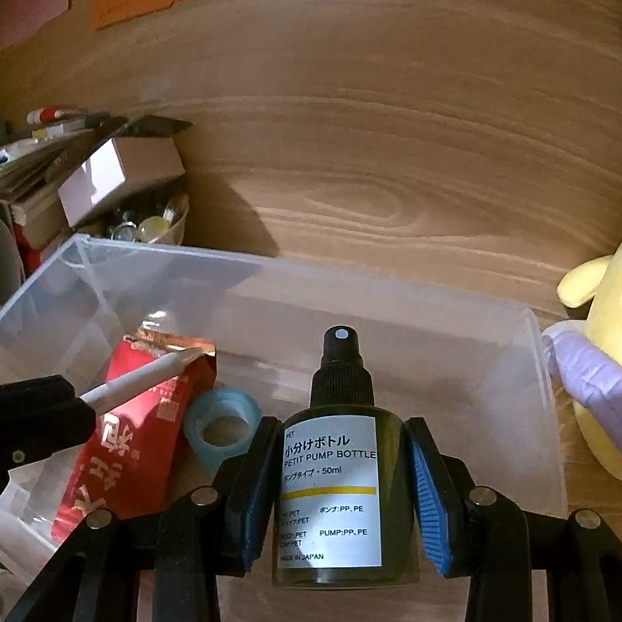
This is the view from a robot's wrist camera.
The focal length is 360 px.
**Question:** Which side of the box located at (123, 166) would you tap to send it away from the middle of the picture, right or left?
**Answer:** Right

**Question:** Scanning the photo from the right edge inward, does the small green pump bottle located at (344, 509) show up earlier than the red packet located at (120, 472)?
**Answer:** Yes

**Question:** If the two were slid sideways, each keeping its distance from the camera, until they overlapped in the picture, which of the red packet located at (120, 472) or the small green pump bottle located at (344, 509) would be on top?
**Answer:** The small green pump bottle

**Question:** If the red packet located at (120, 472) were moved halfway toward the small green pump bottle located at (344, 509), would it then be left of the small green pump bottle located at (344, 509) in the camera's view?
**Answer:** Yes

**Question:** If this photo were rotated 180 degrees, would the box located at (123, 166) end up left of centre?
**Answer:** No

